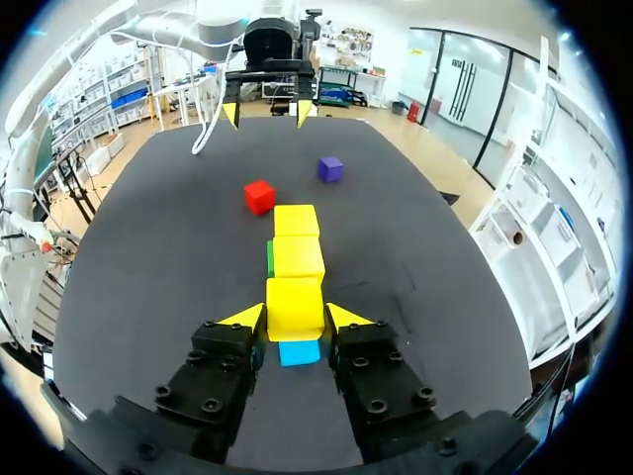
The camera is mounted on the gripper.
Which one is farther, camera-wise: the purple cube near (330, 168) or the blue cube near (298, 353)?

The more distant is the purple cube.

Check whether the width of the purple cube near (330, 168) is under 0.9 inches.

Nope.

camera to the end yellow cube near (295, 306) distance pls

4.0 inches.

